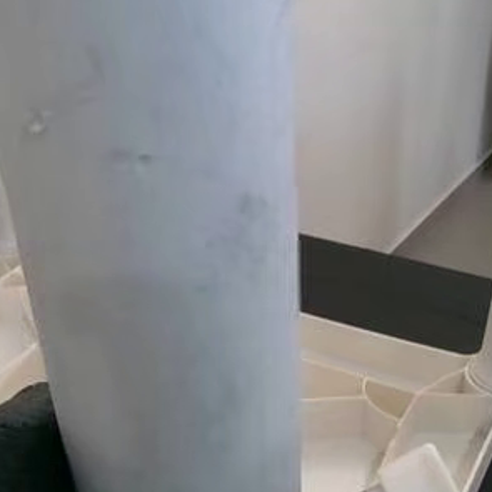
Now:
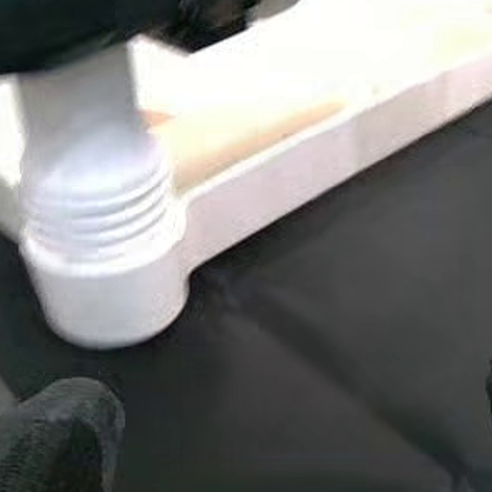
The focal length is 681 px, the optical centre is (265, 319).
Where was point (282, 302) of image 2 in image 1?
out of view
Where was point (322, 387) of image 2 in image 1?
out of view
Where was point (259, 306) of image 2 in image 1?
out of view
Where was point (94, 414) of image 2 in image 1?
on the gripper
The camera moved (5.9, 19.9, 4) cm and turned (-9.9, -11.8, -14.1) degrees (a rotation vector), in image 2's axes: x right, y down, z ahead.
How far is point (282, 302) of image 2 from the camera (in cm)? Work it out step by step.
In image 1: out of view, so can't triangulate
Depth by eye ≈ 27.5 cm
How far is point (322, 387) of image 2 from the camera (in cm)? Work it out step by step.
In image 1: out of view, so can't triangulate
Depth by eye ≈ 24.5 cm
